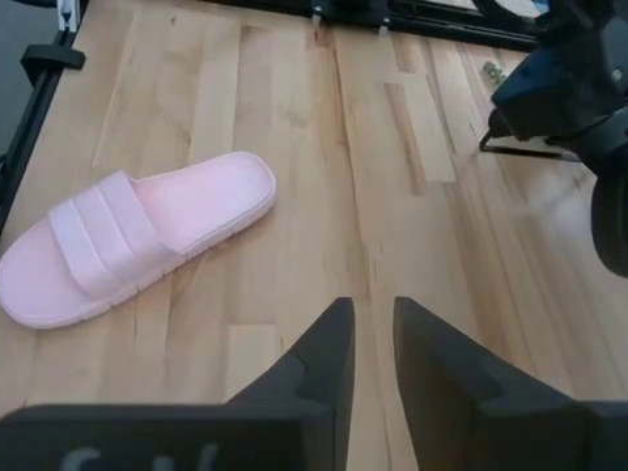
1. Is it the point at column 69, row 46 or the pink slide near column 132, row 236 that's closer to the camera?
pink slide near column 132, row 236
2. Which one is more in the foreground, the point at column 584, row 148 or the point at column 148, row 59?
point at column 584, row 148
3. What's the distance between the point at column 69, row 46 and the pink slide near column 132, row 236 (millimetres)? Leave out the unit.
334
4. Report the depth value at the point at column 542, row 173. Use millimetres. Leave out the unit.
561
5. What's the straight distance from the point at column 584, row 148 over to the point at column 148, row 59 (millimetres)? Leave out the unit.
504
